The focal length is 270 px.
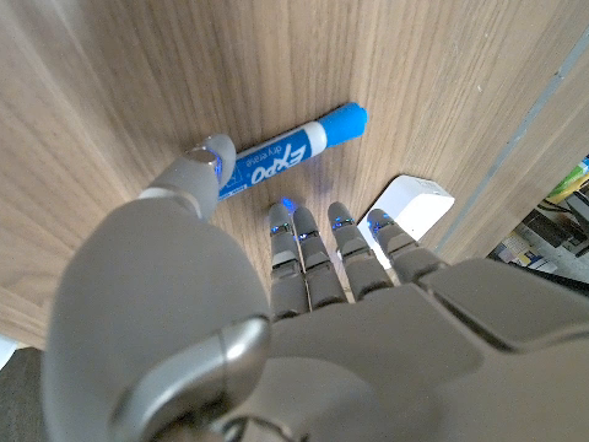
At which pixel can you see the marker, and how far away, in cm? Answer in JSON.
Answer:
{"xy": [291, 150], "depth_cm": 14.6}

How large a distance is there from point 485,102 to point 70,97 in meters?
0.265

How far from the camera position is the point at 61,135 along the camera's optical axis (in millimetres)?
91

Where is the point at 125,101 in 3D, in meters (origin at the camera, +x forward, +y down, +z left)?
(0.097, -0.042, 0.064)

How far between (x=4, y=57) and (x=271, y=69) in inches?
3.61

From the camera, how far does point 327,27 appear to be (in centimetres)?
12.2

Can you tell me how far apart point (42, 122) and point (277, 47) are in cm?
9.3

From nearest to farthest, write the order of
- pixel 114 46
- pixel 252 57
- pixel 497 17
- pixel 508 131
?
pixel 114 46 < pixel 252 57 < pixel 497 17 < pixel 508 131

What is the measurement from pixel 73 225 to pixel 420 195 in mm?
232

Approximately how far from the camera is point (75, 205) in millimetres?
112

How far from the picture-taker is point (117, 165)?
110 mm

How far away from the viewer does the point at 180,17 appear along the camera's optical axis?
90 millimetres

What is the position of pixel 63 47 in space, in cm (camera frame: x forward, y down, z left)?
(7.7, -5.0, 7.2)

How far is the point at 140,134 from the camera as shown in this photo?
0.352ft

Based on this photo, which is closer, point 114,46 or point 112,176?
point 114,46

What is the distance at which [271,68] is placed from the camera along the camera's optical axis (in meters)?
0.120

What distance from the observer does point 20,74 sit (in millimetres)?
75

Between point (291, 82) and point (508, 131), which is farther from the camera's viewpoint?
point (508, 131)
